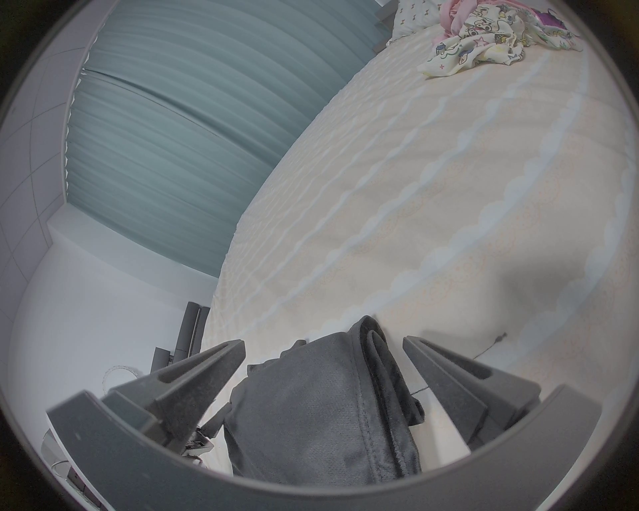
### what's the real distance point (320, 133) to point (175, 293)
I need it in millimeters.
2240 millimeters or so.

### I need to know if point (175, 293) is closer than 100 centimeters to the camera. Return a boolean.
false

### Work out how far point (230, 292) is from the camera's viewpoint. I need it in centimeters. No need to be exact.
Point (230, 292) sits about 56 centimeters away.

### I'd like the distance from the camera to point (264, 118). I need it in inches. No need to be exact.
Close to 42 inches.

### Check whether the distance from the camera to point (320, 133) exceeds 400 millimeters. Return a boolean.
true

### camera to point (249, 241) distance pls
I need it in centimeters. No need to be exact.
62 centimeters.

